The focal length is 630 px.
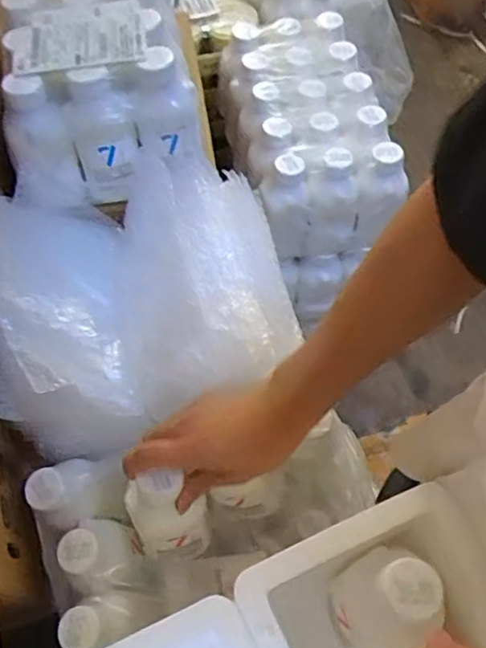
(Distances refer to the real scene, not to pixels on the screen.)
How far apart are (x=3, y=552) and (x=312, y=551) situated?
292 millimetres

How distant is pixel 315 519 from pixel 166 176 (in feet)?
1.432

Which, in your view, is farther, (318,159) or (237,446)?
(318,159)

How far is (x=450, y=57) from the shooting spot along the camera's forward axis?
1971 mm

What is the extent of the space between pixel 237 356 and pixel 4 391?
23.3cm

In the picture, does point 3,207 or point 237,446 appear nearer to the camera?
point 237,446

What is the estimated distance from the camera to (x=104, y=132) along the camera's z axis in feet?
2.079

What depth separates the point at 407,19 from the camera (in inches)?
76.67

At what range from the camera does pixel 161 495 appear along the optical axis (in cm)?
51.1

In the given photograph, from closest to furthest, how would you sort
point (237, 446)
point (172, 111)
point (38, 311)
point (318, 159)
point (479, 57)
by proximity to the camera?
point (237, 446)
point (38, 311)
point (172, 111)
point (318, 159)
point (479, 57)

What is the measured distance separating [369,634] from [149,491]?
0.198 meters

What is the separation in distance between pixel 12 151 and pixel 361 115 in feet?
1.485

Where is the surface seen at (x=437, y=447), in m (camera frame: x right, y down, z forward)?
(0.129, 0.082, 0.417)

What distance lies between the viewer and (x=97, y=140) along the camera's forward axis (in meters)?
0.639

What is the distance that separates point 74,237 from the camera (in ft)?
2.240

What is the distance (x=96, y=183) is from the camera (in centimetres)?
67.7

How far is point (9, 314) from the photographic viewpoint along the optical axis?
57.7 centimetres

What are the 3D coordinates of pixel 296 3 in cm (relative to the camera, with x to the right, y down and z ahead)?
(8.6, -52.5, 104.7)

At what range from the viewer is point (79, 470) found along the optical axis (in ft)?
2.015

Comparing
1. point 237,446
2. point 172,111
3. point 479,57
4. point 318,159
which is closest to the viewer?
point 237,446

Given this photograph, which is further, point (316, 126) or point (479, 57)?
point (479, 57)

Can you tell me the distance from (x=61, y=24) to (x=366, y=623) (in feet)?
2.030

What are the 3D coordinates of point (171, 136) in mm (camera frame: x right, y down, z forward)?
(-74, -193, 652)
